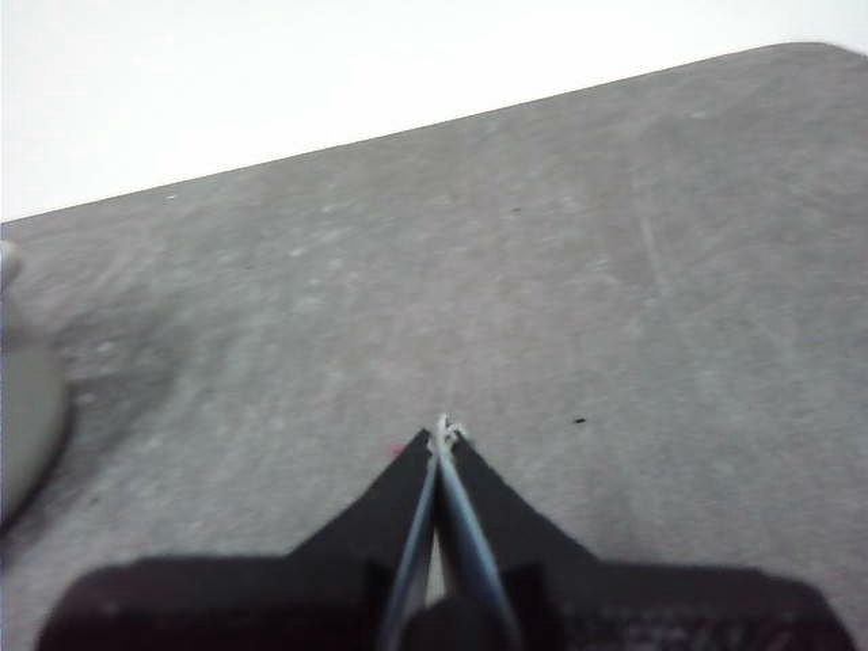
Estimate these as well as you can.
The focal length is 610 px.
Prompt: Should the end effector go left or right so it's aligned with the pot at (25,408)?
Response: left

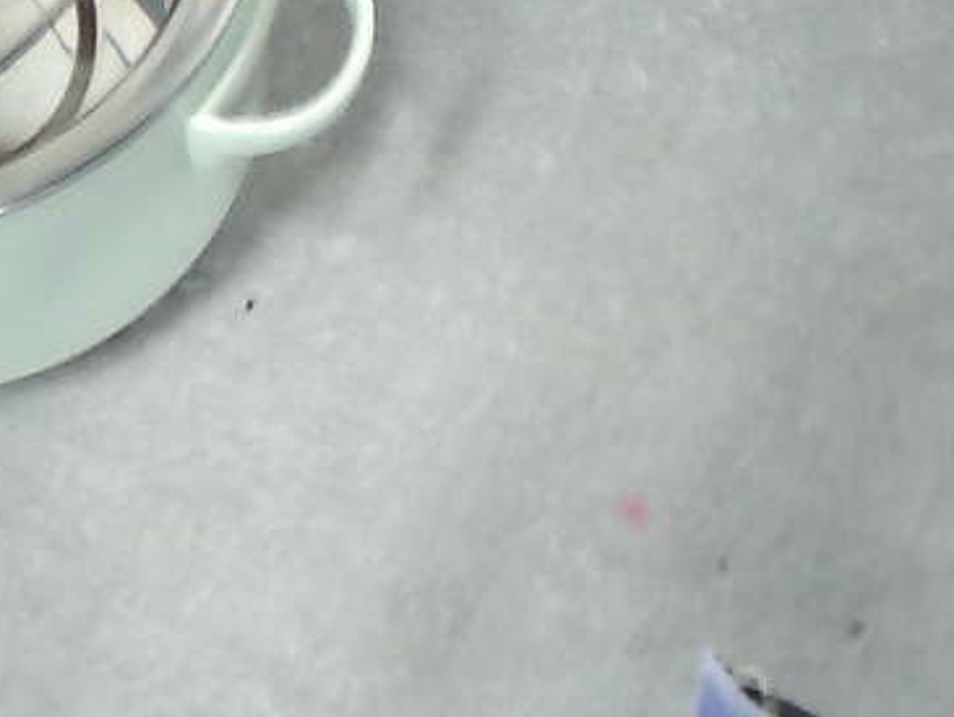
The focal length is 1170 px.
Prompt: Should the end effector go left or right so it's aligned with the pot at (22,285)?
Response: left

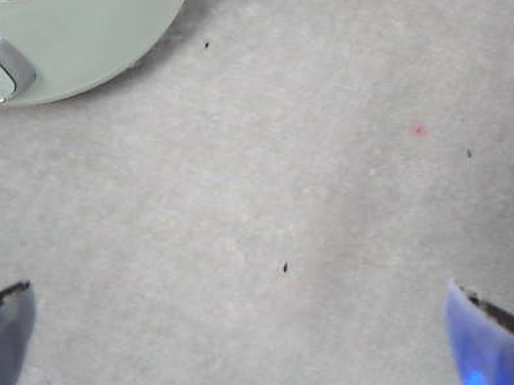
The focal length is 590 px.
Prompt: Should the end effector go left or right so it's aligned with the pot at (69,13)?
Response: left

